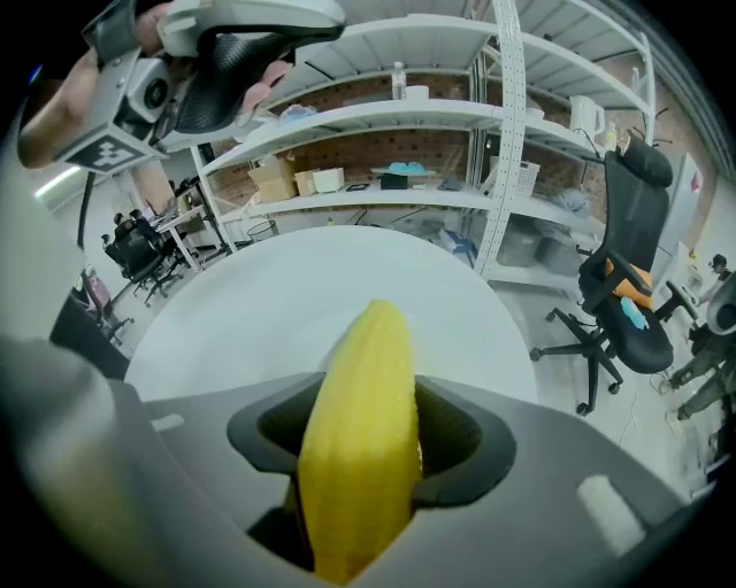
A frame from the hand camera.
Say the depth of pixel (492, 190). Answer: Estimated at 74.7 centimetres.
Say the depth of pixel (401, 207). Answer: Estimated at 129.4 centimetres.
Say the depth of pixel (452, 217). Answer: Estimated at 123.0 centimetres.
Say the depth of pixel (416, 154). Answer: Estimated at 106.8 centimetres.
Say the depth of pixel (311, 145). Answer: Estimated at 115.7 centimetres.
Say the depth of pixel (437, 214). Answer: Estimated at 124.5 centimetres.
